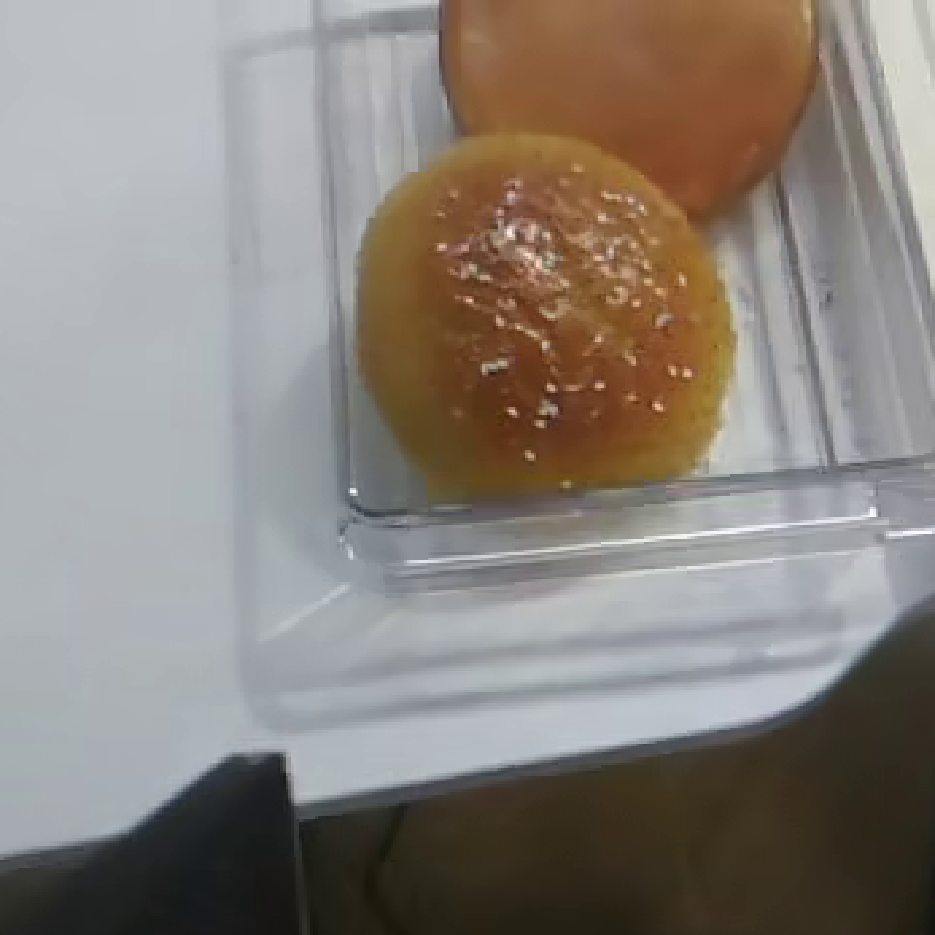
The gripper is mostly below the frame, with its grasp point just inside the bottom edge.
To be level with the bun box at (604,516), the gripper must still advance 0.164 meters.
